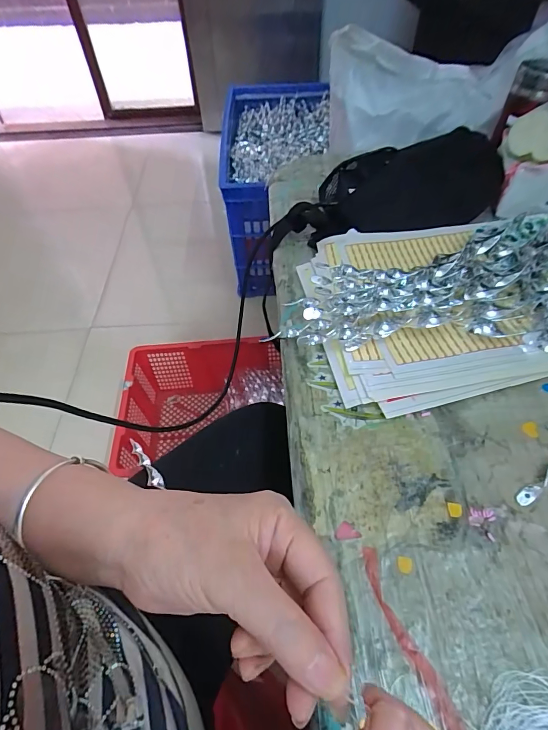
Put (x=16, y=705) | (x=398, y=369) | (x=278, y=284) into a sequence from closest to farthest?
(x=16, y=705) < (x=398, y=369) < (x=278, y=284)

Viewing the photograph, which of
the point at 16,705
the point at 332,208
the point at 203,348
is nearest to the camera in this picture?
the point at 16,705

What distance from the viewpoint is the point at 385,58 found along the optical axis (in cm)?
68.6

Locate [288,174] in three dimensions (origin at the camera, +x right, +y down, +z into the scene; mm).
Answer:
(24, -321, 670)

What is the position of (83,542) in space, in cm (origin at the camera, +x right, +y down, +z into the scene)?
(-9.1, 8.5, 19.1)

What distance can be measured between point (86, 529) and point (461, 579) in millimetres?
259

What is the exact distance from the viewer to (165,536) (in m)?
0.17

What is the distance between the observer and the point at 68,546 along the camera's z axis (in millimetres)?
195

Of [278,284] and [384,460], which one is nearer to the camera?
[384,460]

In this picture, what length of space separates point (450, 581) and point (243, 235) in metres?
1.15

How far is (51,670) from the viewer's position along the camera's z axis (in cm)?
16.3

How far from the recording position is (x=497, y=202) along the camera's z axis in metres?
0.56

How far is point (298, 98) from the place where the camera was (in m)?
1.61

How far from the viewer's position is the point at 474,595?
0.931 feet

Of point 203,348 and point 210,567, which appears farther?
point 203,348

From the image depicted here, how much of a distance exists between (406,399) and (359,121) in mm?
578

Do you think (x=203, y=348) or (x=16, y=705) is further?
(x=203, y=348)

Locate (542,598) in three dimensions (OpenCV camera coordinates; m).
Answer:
(0.190, 0.165, 0.281)

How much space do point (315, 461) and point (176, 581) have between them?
19.8 cm

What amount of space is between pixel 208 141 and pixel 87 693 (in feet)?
8.16

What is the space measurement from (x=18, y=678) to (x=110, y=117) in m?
2.83

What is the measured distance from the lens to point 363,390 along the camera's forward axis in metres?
0.38

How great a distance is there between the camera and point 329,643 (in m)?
0.16
